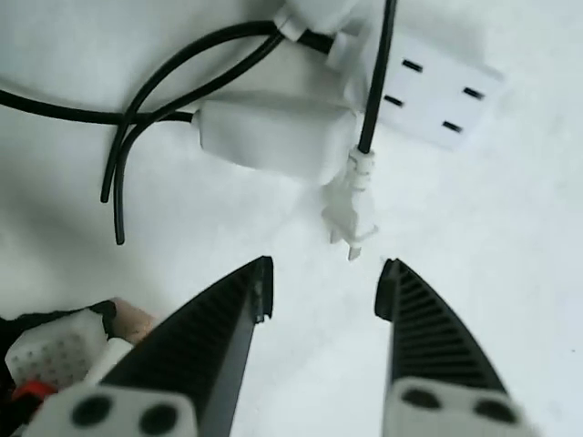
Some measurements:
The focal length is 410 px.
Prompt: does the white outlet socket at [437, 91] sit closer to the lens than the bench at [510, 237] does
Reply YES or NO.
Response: YES

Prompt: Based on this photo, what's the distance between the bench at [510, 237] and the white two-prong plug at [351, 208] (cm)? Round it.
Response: 7

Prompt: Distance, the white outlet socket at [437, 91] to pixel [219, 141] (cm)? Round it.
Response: 7

